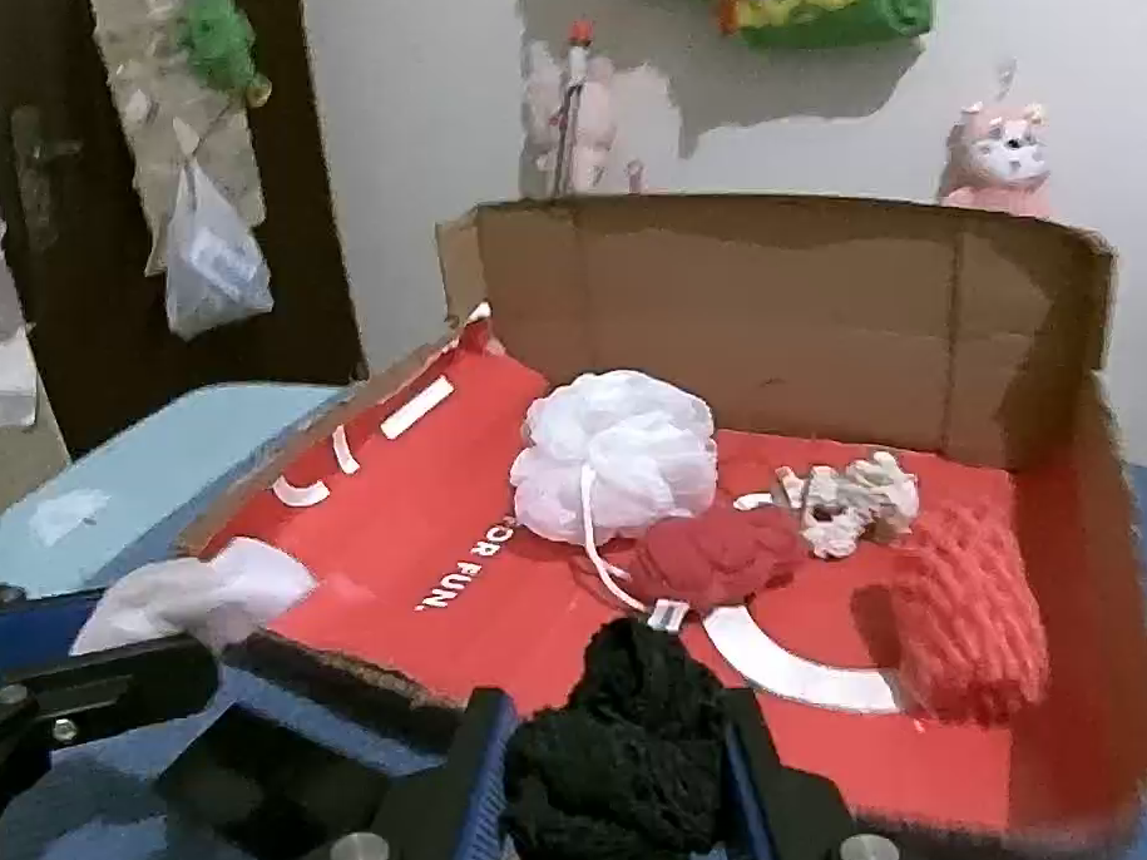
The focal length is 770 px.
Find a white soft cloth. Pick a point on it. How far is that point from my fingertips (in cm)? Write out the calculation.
Where the fingertips would meet: pixel (616, 727), depth ≈ 12.9 cm
White soft cloth: pixel (632, 429), depth ≈ 33.6 cm
Ahead = object depth - fingertip depth = 33.6 - 12.9 = 20.7 cm
Right of the fingertips ≈ 0.9 cm
Down from the fingertips ≈ -7.4 cm
Total distance = √(ahead² + right² + down²) = √(20.7² + 0.9² + (-7.4)²) = 22.0 cm
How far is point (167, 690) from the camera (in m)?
0.139
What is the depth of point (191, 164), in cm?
115.7
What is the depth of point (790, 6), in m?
0.916
